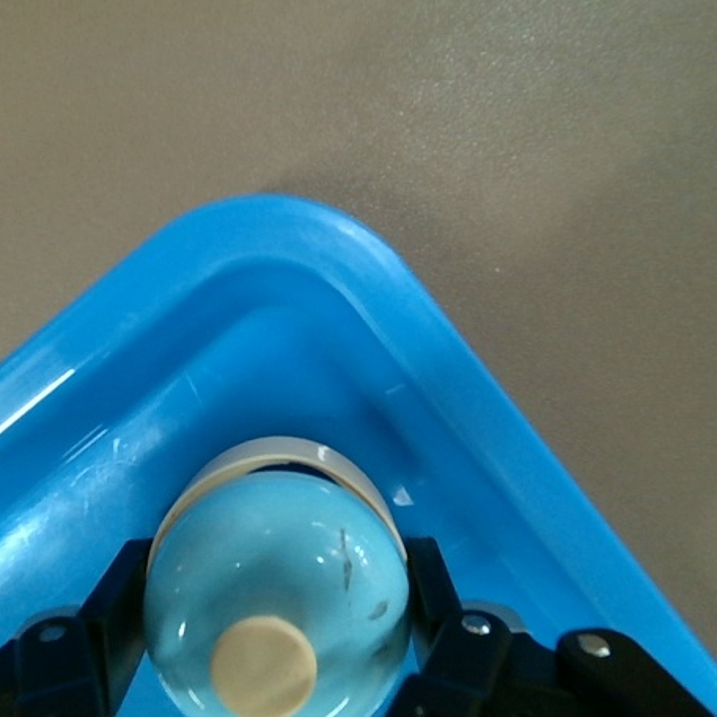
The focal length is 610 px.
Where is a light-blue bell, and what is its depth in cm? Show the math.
Position in the image: (279, 593)
Edge pixels: (145, 593), (409, 593)
Size in the image = 409 - 145 = 264 px
True size ~ 5.6 cm
Depth = focal length * true size / size in the image = 610 * 5.6 / 264 = 12.9 cm
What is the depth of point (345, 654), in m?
0.120
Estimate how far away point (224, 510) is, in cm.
12.7
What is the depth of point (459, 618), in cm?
11.3
